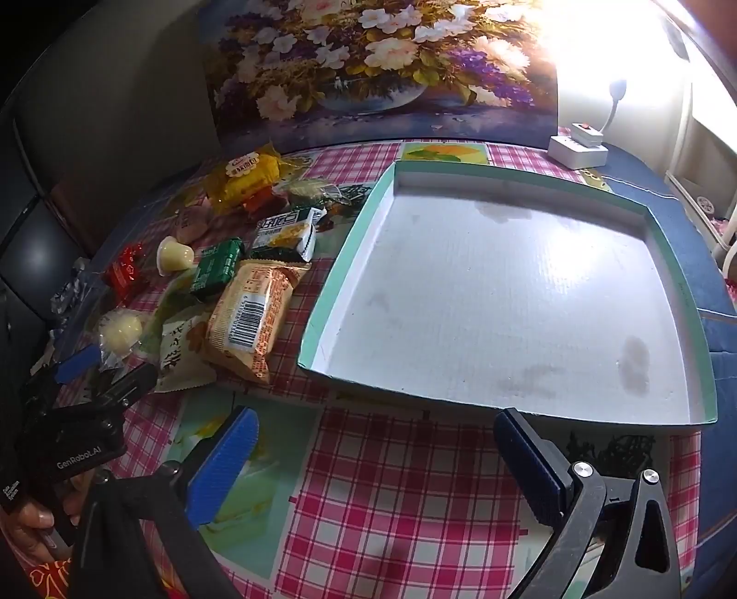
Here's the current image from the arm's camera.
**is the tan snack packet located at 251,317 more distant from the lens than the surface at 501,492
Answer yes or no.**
yes

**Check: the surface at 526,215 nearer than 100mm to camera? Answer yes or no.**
no

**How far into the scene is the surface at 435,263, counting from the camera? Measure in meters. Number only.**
0.214

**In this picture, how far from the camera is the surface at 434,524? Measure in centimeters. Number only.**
11.9

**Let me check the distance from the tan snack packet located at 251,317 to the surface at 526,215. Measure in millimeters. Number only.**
254

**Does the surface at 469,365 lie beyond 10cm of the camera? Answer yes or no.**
yes

